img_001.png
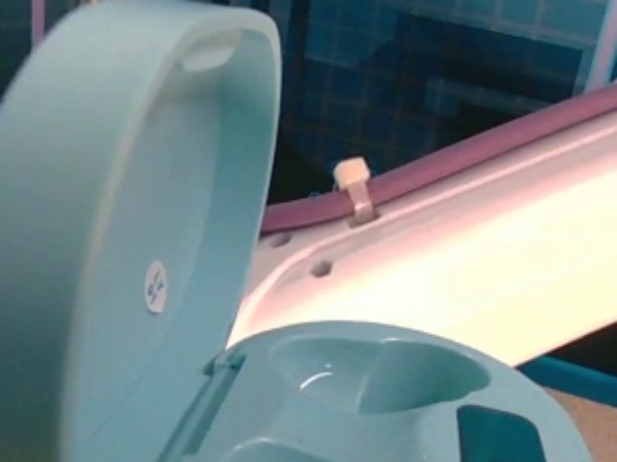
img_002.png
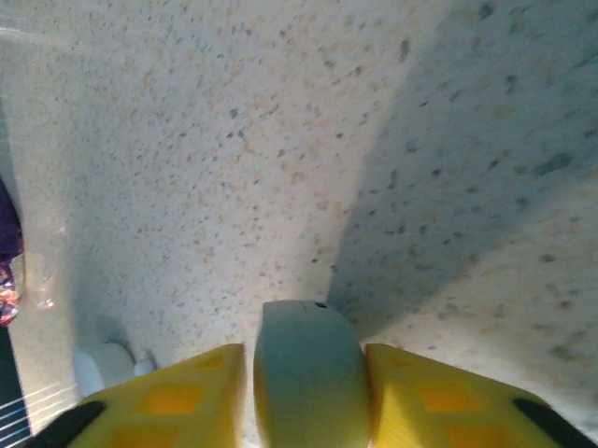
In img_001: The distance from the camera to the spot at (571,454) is 0.073 metres.
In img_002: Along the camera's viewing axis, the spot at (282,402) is 0.076 metres out.
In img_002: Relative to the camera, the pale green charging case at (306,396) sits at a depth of 0.077 metres.
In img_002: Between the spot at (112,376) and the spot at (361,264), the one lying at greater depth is the spot at (112,376).
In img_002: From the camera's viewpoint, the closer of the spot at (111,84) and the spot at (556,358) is the spot at (556,358).
